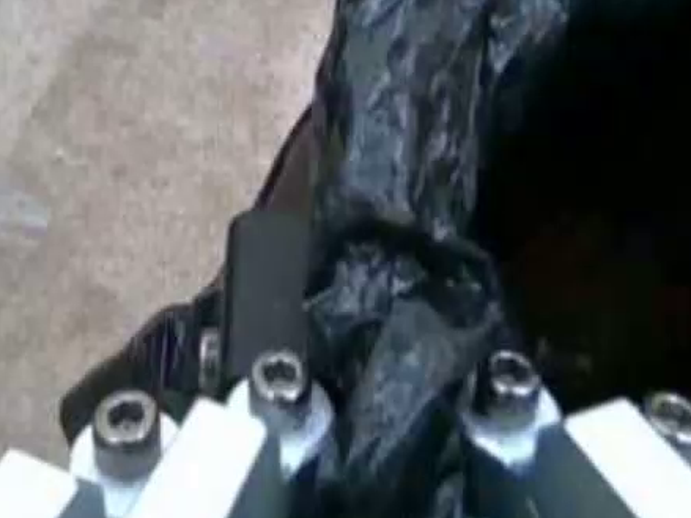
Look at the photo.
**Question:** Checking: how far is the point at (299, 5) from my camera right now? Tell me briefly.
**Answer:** The depth of the point at (299, 5) is 28.4 in.

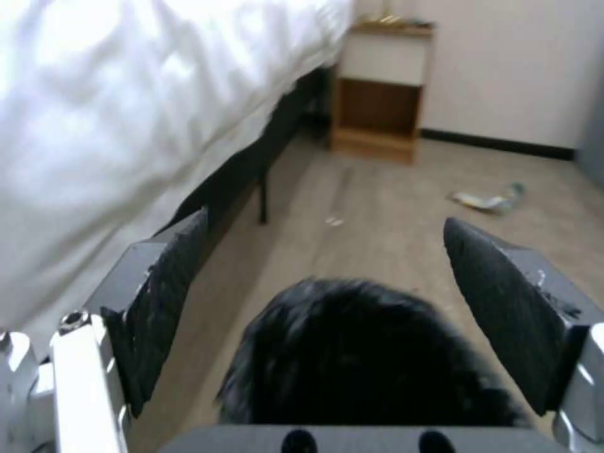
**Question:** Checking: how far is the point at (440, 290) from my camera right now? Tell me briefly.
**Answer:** The depth of the point at (440, 290) is 32.8 in.

